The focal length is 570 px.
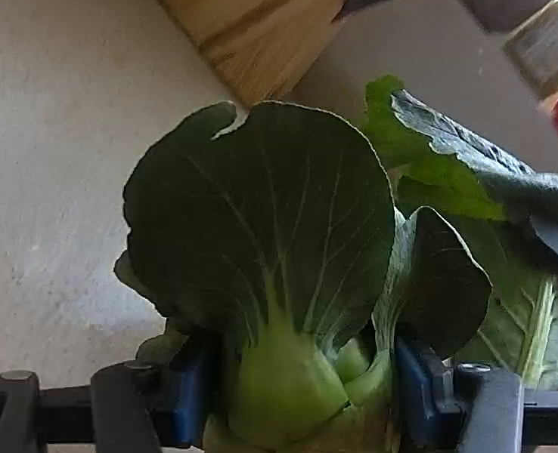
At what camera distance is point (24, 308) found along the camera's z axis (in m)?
0.209

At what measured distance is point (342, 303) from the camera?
0.326ft

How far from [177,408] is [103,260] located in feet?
0.584

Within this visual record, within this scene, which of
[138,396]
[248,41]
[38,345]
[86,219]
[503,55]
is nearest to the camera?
[138,396]

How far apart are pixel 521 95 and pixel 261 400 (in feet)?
1.599

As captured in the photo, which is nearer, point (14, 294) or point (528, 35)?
point (14, 294)

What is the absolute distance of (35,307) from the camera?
21.3 cm

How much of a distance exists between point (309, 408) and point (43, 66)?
27.0 cm

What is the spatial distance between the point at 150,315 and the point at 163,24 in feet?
0.857

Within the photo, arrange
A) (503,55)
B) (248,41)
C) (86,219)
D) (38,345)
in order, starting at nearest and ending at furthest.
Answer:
(38,345), (86,219), (248,41), (503,55)

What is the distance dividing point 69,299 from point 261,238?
159mm

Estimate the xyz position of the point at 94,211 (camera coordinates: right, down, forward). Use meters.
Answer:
(-0.091, -0.007, 0.268)

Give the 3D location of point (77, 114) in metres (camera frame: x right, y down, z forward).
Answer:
(-0.112, -0.061, 0.294)

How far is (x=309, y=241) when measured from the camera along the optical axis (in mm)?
97

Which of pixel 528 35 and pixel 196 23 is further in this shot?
pixel 528 35

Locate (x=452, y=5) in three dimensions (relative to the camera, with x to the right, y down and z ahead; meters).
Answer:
(0.160, -0.205, 0.476)

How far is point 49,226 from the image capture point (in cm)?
24.1

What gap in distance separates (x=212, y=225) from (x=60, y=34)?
27.8 centimetres

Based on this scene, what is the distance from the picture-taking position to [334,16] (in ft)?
1.370

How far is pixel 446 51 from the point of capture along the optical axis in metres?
0.496

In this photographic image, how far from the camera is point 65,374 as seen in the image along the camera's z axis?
20.6 centimetres

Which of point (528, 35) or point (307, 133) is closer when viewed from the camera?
point (307, 133)

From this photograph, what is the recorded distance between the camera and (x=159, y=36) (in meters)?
0.408
